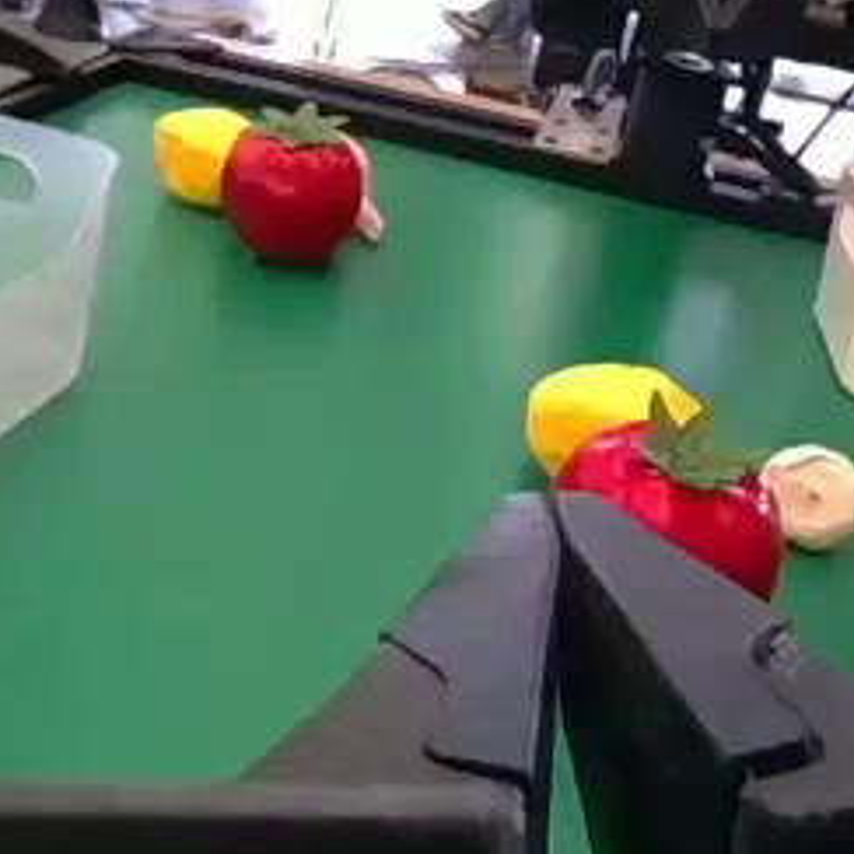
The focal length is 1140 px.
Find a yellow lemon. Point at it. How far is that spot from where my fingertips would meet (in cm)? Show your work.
Where the fingertips would meet: at (548, 561), depth ≈ 11.0 cm
Yellow lemon: at (593, 397), depth ≈ 38.9 cm
Ahead = object depth - fingertip depth = 38.9 - 11.0 = 27.9 cm
Right of the fingertips ≈ 4.1 cm
Down from the fingertips ≈ -0.7 cm
Total distance = sqrt(ahead^2 + right^2 + down^2) = sqrt(27.9^2 + 4.1^2 + (-0.7)^2) = 28.2 cm
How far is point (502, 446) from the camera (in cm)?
42.7
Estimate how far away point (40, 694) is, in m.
0.28
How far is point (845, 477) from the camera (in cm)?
39.3
